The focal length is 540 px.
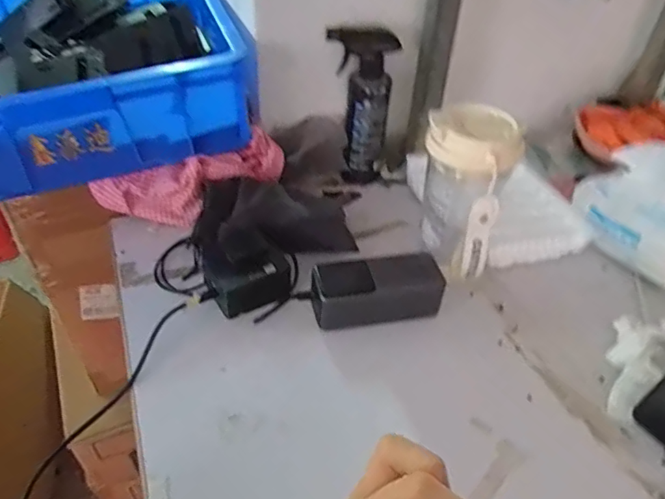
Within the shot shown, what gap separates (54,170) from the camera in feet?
1.956

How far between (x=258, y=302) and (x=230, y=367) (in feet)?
0.261

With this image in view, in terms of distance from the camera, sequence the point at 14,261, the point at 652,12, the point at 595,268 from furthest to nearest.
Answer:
the point at 14,261 → the point at 652,12 → the point at 595,268

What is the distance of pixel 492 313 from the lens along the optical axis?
0.585 m

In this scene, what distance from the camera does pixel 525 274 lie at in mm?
624

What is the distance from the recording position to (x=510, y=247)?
0.633m

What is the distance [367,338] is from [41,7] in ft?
2.319

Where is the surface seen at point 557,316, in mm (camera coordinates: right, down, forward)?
(232, 70, 581)

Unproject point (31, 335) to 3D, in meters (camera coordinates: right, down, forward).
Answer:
(-0.684, 0.196, 1.180)

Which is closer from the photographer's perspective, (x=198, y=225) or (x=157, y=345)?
(x=157, y=345)

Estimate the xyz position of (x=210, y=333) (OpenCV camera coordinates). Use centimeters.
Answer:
(-12.2, 8.4, 53.2)

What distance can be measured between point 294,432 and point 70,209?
1.275ft

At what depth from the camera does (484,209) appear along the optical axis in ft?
1.737

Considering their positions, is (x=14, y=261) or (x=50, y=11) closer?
(x=50, y=11)

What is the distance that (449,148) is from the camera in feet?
1.672

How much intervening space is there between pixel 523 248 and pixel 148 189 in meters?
0.440

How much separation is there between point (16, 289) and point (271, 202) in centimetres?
78.9

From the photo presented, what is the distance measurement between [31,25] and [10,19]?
0.280 ft

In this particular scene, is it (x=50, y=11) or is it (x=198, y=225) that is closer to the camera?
(x=198, y=225)

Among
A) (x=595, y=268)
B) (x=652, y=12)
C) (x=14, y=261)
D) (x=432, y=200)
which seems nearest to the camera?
(x=432, y=200)

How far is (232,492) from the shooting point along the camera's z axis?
44.0 cm

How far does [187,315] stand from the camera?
0.538m

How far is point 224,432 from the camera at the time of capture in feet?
1.529
